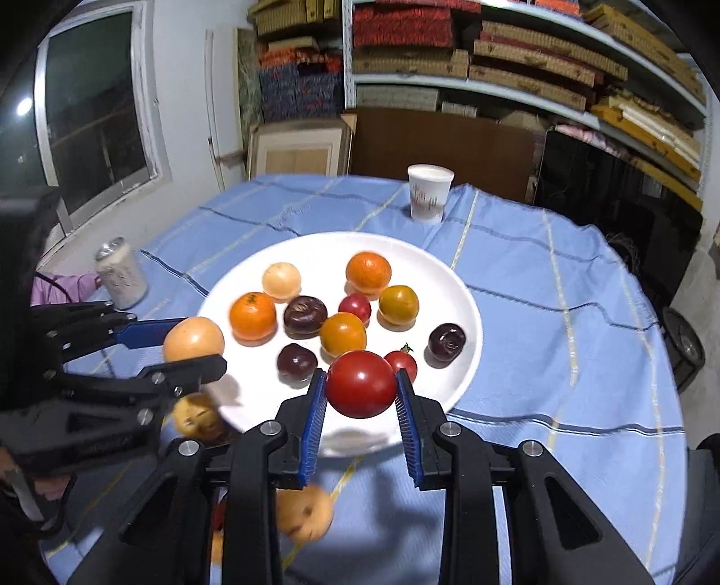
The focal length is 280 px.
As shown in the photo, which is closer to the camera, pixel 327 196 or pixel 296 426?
pixel 296 426

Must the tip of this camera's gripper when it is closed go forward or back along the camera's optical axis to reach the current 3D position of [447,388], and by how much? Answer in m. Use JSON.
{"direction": "forward", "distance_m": 0.063}

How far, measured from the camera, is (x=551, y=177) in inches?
33.25

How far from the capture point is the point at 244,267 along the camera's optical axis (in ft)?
0.939

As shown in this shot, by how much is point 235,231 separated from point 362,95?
43.93 inches

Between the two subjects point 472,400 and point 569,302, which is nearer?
point 472,400

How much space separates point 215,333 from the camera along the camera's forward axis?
0.508 ft

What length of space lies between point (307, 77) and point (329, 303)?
1.490 metres

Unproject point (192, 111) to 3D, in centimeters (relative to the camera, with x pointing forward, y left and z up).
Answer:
(93.7, 85.4, 98.5)

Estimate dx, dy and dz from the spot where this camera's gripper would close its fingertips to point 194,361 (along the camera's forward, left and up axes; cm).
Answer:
(0.1, 9.3, 0.7)

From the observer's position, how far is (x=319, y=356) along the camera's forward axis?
23.6cm

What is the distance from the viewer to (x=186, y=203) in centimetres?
116.8

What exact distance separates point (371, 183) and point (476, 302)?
383 millimetres

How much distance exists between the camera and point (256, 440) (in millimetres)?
69

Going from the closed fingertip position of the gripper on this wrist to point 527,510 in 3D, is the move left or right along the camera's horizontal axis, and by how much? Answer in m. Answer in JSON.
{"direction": "right", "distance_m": 0.039}

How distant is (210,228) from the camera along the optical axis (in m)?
0.435

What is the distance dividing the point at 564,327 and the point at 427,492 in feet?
0.736

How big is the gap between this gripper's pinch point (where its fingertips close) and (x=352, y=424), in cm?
7.6

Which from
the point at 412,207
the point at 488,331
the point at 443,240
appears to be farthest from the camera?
the point at 412,207

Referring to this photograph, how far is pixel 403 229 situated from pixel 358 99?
1109 mm

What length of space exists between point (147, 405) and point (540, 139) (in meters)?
1.338

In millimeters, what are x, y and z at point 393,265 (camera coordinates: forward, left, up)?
(311, -36, 47)

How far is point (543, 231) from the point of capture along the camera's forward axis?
0.418 m

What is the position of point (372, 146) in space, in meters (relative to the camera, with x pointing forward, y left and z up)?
(1.144, -0.051, 0.753)

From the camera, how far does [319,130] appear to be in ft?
3.768

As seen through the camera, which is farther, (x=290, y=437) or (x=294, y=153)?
(x=294, y=153)

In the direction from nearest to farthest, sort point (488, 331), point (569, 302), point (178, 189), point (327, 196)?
point (488, 331)
point (569, 302)
point (327, 196)
point (178, 189)
